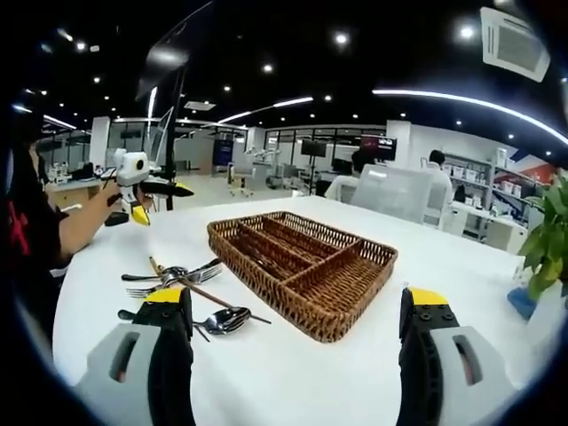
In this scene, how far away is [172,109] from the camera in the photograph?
55.3 cm

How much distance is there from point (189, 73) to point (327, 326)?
14.927 ft

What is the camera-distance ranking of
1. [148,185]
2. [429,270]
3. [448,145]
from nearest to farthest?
[148,185], [429,270], [448,145]

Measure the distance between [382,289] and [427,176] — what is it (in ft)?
2.65

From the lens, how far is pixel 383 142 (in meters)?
2.57

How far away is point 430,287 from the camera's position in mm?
298

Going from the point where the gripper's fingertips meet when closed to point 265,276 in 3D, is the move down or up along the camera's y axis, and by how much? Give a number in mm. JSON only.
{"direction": "down", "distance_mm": 40}

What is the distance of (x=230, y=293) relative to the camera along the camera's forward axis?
0.27 metres

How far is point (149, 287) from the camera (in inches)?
8.64

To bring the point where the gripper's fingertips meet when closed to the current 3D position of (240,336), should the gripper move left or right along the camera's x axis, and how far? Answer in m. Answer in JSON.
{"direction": "left", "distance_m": 0.077}

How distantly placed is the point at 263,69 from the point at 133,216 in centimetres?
387.6

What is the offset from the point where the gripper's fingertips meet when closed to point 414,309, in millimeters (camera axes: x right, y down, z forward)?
(53, 0, -53)

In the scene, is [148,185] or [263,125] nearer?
[148,185]

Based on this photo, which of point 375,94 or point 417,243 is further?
point 375,94

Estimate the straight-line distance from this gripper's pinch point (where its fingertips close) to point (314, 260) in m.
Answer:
0.26

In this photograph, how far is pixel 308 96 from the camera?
4.07m

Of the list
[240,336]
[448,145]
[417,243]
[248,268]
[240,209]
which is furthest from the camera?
[448,145]

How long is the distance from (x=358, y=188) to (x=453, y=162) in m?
4.02

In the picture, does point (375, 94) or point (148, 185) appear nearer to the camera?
point (148, 185)

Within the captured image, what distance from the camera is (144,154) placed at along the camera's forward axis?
11.75 inches

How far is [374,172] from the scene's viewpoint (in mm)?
1049

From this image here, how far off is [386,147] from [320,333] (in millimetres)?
2946

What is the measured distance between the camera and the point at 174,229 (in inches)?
18.07

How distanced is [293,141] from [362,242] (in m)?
5.65

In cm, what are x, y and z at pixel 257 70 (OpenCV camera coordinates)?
(-72.4, -274.2, 299.7)

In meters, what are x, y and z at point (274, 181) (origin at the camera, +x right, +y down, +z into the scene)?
(-0.548, -0.735, 5.328)

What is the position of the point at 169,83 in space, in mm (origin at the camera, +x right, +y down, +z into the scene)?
(-2811, -2798, 2869)
